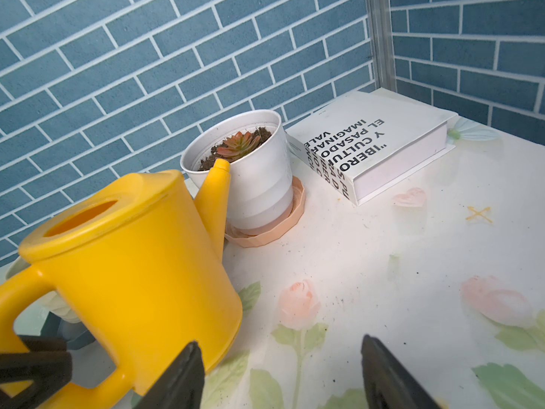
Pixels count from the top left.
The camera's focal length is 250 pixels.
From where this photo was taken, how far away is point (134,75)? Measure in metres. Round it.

0.52

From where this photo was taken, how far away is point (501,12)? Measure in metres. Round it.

0.32

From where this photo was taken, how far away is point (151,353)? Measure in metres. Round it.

0.16

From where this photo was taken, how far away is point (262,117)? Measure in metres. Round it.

0.35

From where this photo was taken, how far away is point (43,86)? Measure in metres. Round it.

0.50

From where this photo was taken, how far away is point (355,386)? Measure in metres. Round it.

0.19

